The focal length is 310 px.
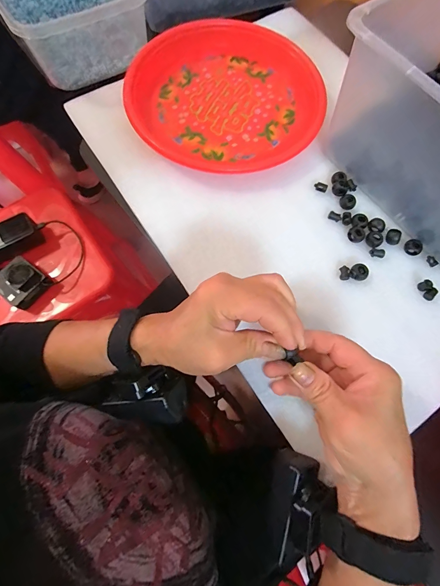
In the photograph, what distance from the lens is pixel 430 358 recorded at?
304mm

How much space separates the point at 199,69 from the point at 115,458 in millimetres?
447

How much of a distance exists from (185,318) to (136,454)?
0.115 meters

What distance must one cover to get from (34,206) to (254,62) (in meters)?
0.501

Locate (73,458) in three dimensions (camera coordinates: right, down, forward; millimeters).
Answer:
(-98, 109, 226)

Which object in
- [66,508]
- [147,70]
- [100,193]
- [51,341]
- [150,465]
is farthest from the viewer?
[100,193]

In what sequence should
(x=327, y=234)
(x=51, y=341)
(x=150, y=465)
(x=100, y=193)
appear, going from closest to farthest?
(x=150, y=465) < (x=51, y=341) < (x=327, y=234) < (x=100, y=193)

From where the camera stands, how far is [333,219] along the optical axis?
34.1cm

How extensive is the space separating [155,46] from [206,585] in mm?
532

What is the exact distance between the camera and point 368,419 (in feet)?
0.684

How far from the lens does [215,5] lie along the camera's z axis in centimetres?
42.5

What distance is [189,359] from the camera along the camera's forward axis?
0.234 metres

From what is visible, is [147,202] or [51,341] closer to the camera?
[51,341]

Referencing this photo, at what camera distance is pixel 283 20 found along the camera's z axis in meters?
0.432

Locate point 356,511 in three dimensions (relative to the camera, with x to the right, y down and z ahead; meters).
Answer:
(0.096, 0.150, 0.229)

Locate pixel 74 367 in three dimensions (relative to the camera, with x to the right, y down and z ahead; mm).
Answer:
(-126, 62, 284)

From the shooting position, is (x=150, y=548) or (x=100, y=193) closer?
(x=150, y=548)

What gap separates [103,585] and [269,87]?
0.495 m

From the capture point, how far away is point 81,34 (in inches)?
15.47

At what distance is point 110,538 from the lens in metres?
0.208

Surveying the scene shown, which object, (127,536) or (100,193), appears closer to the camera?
(127,536)

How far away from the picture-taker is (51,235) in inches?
24.57

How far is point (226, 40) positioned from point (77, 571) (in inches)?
21.25
